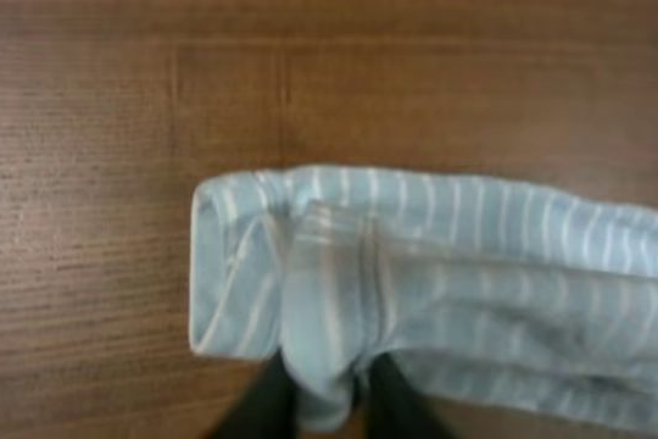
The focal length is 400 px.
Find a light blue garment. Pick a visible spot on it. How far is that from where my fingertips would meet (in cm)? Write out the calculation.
Where the fingertips would meet: at (332, 360), depth ≈ 9.5 cm
Light blue garment: at (534, 293), depth ≈ 13.7 cm
Forward = object depth - fingertip depth = 13.7 - 9.5 = 4.2 cm
Right of the fingertips ≈ 7.0 cm
Down from the fingertips ≈ -0.8 cm
Distance = √(forward² + right² + down²) = √(4.2² + 7.0² + (-0.8)²) = 8.2 cm
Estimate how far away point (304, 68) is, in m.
0.14
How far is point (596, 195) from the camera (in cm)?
16.7
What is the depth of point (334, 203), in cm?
13.2
